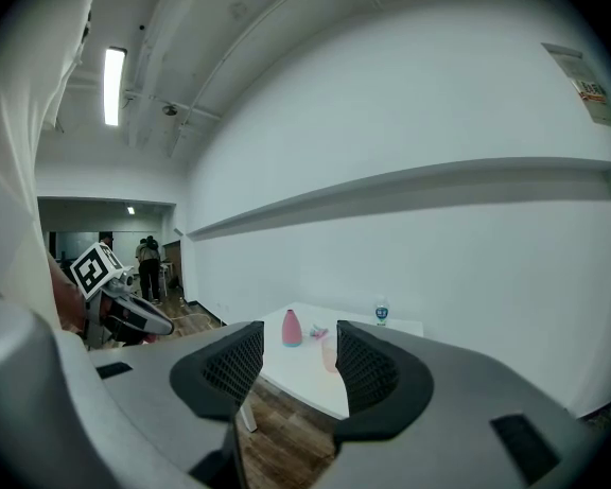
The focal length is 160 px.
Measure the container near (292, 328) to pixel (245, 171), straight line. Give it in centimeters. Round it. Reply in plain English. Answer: Taking depth into account, the container near (292, 328) and pixel (245, 171) are 139 centimetres apart.
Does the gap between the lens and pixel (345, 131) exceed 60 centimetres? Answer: yep
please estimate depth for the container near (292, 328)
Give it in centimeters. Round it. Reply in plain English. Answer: The depth at the container near (292, 328) is 60 centimetres.
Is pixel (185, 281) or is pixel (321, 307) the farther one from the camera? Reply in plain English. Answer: Of pixel (185, 281) and pixel (321, 307), the one with the larger depth is pixel (185, 281).
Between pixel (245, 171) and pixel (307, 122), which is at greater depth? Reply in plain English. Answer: Of pixel (245, 171) and pixel (307, 122), the one sitting further away is pixel (245, 171).
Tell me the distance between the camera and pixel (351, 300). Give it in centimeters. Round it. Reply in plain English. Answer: The depth of pixel (351, 300) is 93 centimetres.
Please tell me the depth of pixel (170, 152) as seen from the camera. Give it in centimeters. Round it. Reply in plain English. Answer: From where the picture was taken, pixel (170, 152) is about 252 centimetres away.
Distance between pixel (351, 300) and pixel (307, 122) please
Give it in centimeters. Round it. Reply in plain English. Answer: Between pixel (351, 300) and pixel (307, 122), the distance is 120 centimetres.
